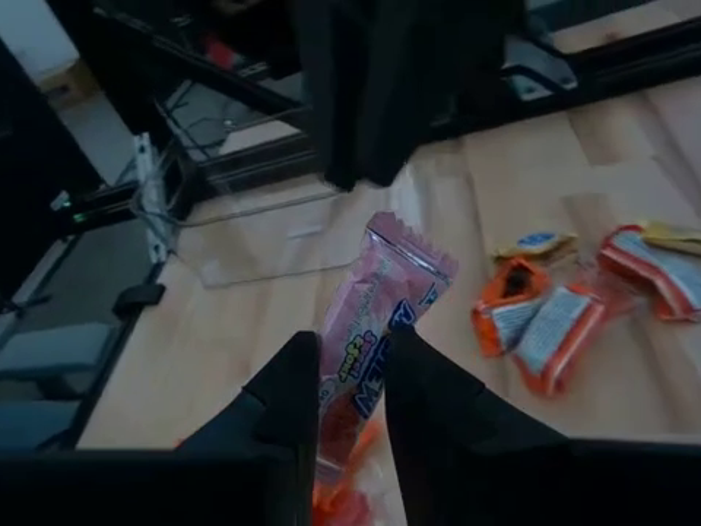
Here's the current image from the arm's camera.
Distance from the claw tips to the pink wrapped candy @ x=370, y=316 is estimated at 0.010 m.
